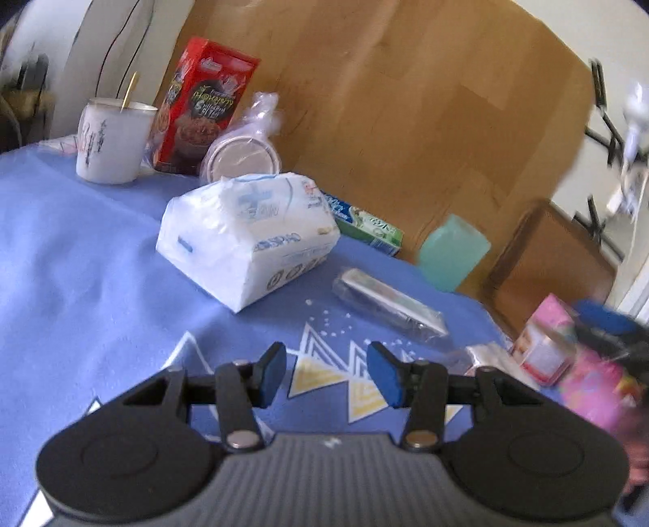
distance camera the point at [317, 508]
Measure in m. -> I'd estimate 0.040m.
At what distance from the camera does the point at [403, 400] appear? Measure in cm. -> It's 9.8cm away.
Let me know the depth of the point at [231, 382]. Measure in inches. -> Its depth is about 3.3in.
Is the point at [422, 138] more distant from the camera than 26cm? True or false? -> true
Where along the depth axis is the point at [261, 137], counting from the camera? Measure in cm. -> The camera is 32.5cm from the point at [261, 137].
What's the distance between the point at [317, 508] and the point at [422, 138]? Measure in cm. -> Roughly 50.3cm in a straight line.
